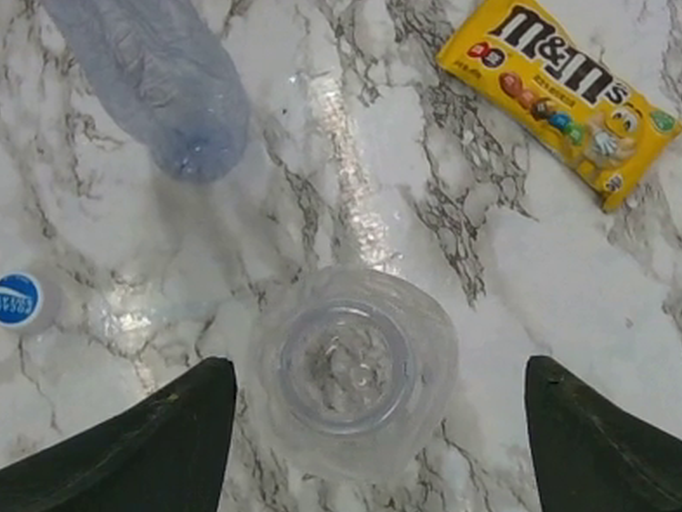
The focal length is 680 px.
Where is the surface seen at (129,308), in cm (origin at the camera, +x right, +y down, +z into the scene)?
(-10.8, 2.7, 36.0)

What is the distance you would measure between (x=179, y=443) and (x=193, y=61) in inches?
7.57

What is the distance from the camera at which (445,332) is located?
344mm

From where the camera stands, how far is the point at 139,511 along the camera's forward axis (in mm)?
97

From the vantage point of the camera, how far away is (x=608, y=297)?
343mm

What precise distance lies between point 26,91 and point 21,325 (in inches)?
5.18

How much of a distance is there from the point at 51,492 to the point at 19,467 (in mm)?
14

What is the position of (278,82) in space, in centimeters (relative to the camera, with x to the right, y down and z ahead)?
(-3.3, -9.5, 38.1)

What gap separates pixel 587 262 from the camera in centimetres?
34.8

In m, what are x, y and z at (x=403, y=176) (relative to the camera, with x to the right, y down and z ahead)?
(0.034, -0.042, 0.365)

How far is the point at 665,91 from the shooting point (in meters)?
0.365

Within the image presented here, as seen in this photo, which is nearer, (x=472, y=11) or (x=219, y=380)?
(x=219, y=380)

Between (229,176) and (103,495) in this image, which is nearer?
(103,495)

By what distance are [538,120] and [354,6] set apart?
0.124 metres

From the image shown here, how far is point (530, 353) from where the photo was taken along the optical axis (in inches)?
13.38

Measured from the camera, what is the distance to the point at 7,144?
1.260 ft

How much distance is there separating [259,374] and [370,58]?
0.594ft

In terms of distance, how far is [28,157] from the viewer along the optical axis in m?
0.382

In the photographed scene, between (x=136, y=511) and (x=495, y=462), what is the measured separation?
10.40 inches

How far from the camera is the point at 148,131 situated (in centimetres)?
32.3

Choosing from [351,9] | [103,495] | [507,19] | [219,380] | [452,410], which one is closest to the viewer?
[103,495]

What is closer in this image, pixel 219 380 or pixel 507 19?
pixel 219 380

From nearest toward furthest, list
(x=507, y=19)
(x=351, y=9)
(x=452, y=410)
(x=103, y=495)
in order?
(x=103, y=495), (x=452, y=410), (x=507, y=19), (x=351, y=9)
